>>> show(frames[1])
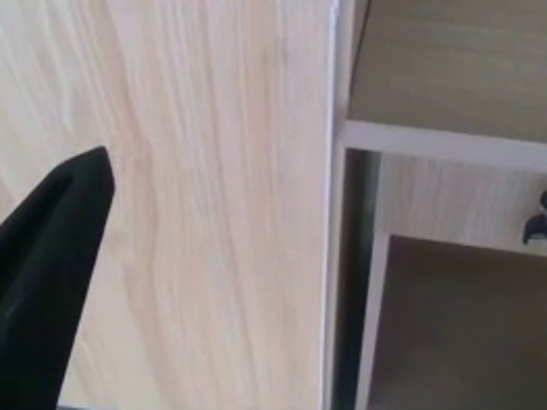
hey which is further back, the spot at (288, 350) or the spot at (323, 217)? the spot at (288, 350)
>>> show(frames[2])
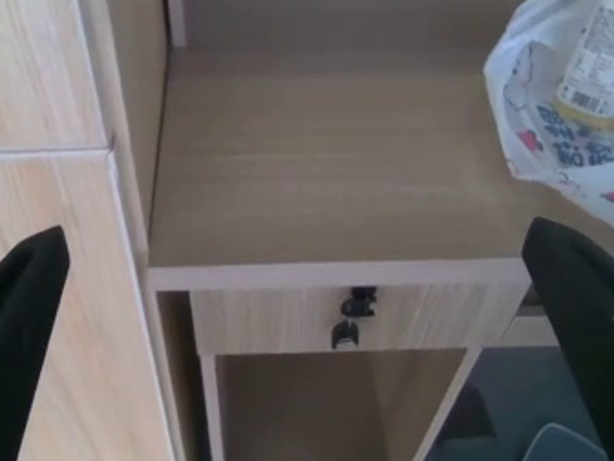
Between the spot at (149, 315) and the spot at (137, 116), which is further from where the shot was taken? the spot at (149, 315)
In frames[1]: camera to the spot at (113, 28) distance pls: 51.6 centimetres
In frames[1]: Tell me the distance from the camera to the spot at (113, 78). 55.5 centimetres
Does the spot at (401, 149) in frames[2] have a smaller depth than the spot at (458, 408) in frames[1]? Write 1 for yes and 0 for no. 1
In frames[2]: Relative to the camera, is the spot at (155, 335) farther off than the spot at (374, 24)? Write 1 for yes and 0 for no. 0
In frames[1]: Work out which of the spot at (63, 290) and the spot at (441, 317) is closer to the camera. the spot at (63, 290)
